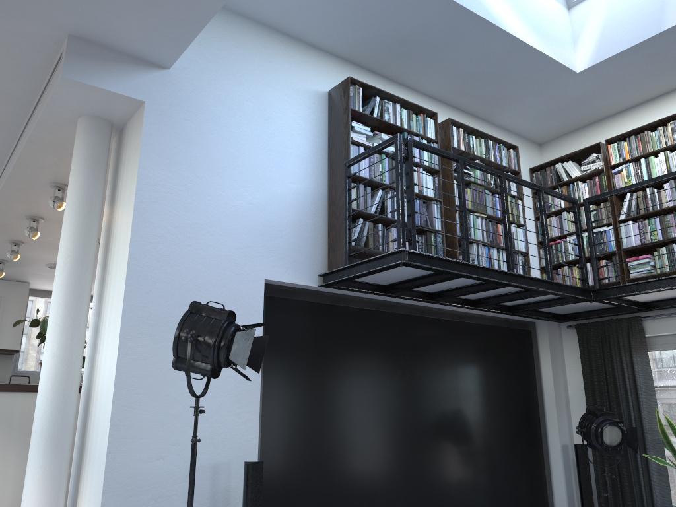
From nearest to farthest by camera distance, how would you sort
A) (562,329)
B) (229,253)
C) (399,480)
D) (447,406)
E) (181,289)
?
1. (181,289)
2. (229,253)
3. (399,480)
4. (447,406)
5. (562,329)

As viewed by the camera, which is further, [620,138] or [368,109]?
[620,138]

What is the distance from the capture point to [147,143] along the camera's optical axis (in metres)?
3.91

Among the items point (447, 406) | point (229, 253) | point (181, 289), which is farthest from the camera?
point (447, 406)

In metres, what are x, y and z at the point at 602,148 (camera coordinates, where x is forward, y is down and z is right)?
(5.95, -0.83, 2.69)

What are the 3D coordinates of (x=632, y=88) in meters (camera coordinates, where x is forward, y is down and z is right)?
(5.71, -1.38, 2.88)

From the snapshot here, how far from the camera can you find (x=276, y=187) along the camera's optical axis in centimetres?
446

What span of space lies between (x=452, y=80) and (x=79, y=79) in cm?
333

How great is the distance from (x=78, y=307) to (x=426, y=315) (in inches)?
113

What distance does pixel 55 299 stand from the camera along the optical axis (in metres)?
3.77

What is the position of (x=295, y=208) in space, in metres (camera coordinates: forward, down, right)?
(4.52, -0.17, -0.33)

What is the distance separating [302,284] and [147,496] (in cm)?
173

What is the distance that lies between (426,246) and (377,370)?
110cm

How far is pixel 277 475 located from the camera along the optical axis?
13.2 feet

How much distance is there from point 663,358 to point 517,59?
3115mm

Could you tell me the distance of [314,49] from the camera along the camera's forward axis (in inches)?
199

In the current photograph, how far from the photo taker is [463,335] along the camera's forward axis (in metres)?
5.49

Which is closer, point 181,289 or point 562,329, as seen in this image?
point 181,289

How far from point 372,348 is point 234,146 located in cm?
196

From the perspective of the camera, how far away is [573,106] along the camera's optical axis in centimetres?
604

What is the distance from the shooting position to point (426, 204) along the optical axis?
5139mm

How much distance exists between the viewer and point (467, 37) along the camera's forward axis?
16.2 feet
